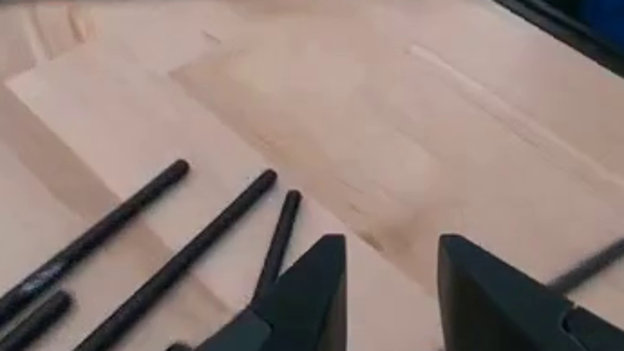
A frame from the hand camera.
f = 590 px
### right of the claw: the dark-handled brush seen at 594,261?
Yes.

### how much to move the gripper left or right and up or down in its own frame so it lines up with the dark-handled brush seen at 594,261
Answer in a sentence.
It's 74 mm right and 42 mm down.

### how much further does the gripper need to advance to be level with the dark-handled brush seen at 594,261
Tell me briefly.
Approximately 75 mm.

